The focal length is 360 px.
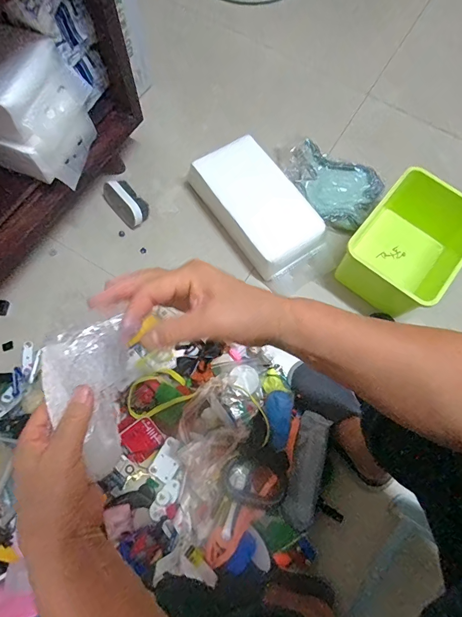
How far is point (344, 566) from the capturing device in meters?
0.63

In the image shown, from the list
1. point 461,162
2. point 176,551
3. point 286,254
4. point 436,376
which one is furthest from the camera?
point 461,162

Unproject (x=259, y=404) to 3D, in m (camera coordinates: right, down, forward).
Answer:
(0.056, 0.187, 0.711)

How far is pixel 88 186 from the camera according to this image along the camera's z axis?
884 millimetres

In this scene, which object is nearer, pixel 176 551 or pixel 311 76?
pixel 176 551

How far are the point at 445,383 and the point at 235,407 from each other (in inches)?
18.39

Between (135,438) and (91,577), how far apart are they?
1.450 ft

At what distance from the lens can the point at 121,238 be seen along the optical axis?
85.3cm

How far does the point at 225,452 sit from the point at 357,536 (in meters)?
0.28

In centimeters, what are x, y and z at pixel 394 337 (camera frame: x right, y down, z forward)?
(13.1, 2.3, 29.0)

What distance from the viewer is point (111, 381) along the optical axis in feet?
1.07

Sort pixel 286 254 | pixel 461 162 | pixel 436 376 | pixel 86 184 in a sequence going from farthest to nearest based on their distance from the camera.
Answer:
pixel 461 162
pixel 86 184
pixel 286 254
pixel 436 376

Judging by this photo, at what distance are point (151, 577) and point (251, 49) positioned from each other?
1.39 meters

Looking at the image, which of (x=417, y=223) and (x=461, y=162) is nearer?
(x=417, y=223)

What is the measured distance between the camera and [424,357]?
0.904 feet

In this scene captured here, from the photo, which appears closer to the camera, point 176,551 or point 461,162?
point 176,551

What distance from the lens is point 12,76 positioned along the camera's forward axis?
1.916 ft

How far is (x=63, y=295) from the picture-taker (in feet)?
2.64

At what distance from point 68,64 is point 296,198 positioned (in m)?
0.51

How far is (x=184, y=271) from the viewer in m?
0.29

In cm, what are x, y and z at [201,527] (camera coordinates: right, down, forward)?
(-5.0, 37.7, 62.6)

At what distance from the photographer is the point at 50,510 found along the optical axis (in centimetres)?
25.4

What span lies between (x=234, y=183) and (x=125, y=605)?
2.454ft
